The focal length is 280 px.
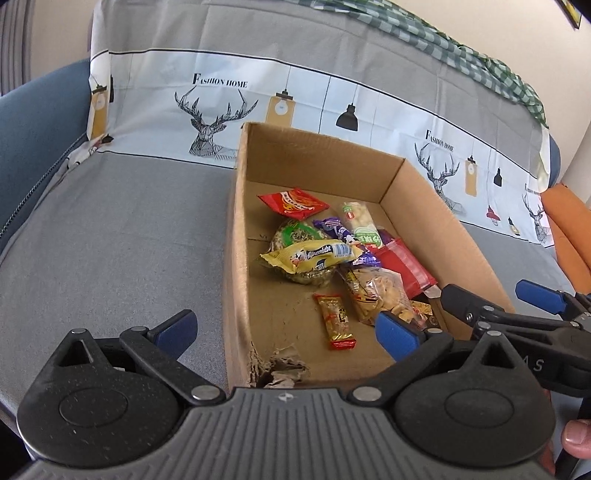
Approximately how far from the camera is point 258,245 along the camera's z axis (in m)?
0.334

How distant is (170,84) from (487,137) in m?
0.952

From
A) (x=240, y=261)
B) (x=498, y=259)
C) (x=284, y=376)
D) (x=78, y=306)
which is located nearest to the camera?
(x=284, y=376)

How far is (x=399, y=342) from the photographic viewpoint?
0.358 feet

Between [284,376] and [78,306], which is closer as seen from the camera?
[284,376]

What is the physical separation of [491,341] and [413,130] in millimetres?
711

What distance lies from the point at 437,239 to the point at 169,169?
17.74 inches

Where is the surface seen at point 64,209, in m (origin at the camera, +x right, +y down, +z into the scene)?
(-0.336, -0.058, 0.311)

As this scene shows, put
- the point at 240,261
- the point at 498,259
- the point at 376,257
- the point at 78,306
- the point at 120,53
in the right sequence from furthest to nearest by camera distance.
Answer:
1. the point at 498,259
2. the point at 120,53
3. the point at 376,257
4. the point at 78,306
5. the point at 240,261

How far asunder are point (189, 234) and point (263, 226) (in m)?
0.101

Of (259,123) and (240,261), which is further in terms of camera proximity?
(259,123)

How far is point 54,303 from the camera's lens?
0.717 feet

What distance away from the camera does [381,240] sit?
1.176ft

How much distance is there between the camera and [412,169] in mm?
413

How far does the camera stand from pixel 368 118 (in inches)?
24.08

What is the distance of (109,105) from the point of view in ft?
1.524

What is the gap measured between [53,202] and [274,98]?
49.6 centimetres

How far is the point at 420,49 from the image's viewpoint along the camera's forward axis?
1.761 feet

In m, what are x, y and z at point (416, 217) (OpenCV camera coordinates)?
(0.202, -0.047, 0.398)

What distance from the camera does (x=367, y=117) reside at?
2.003ft

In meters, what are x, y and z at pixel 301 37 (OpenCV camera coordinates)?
(0.033, -0.482, 0.494)

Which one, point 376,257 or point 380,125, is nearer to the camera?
point 376,257

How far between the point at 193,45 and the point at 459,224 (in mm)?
620
